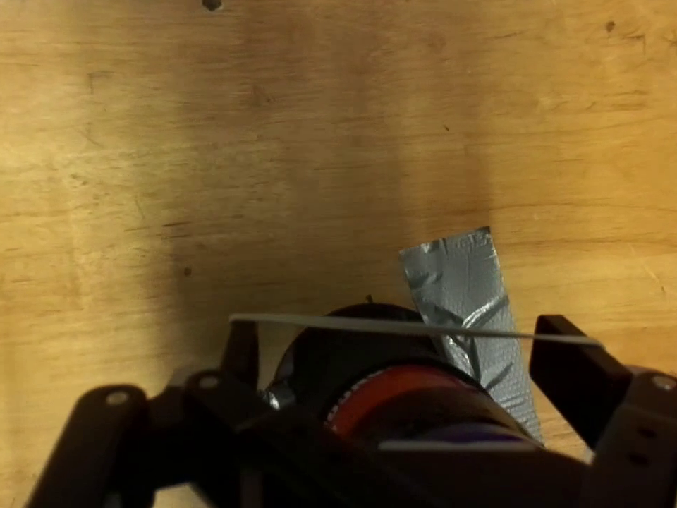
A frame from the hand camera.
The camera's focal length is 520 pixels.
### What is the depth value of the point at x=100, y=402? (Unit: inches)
about 4 inches

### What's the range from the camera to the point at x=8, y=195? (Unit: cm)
about 24 centimeters

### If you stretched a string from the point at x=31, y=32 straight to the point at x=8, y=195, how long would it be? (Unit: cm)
about 8 centimeters

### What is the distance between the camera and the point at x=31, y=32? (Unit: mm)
about 234 millimeters

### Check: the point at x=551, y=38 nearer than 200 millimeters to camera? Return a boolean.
false

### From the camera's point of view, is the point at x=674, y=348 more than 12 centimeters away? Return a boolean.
true

